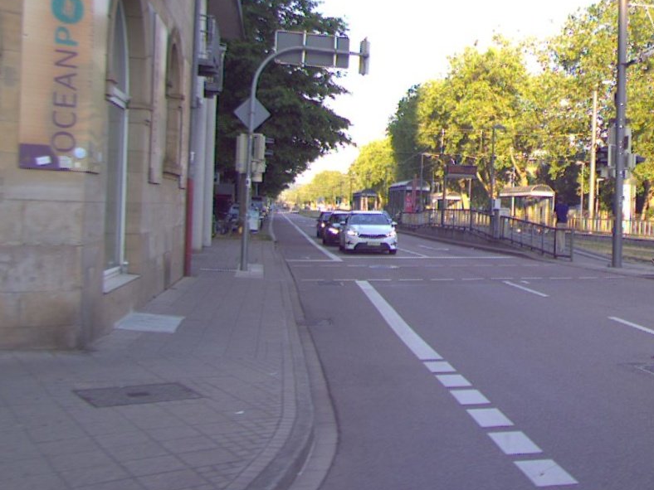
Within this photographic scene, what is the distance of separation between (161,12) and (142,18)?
1.58m

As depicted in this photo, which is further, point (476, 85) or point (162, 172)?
point (476, 85)

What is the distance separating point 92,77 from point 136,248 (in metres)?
3.58

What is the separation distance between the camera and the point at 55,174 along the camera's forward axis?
310 inches

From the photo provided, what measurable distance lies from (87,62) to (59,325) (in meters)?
2.28

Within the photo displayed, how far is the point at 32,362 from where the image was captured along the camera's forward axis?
7.25 metres

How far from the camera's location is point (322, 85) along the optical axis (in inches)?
1488

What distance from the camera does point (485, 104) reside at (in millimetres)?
73714

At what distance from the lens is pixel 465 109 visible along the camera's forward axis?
7281 centimetres

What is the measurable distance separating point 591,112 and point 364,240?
50.1 metres

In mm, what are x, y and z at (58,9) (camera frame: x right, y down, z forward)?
(-2292, -2003, 7780)

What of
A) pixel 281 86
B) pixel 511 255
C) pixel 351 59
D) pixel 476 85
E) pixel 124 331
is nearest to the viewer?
pixel 124 331

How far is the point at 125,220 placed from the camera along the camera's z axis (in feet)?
36.9

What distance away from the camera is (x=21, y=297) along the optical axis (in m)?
7.80

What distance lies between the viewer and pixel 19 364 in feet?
23.6

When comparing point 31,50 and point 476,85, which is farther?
point 476,85

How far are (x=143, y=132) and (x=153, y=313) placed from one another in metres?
2.28

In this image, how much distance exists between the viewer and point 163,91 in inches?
502

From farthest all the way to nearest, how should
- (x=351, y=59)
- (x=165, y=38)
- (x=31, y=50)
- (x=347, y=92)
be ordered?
(x=347, y=92), (x=351, y=59), (x=165, y=38), (x=31, y=50)

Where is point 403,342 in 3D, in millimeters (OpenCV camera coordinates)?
(931, 1101, 9794)

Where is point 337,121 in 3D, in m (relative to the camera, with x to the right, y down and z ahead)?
(0.61, -5.69, 39.73)

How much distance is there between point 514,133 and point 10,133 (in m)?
72.3

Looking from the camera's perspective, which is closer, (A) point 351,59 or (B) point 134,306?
(B) point 134,306
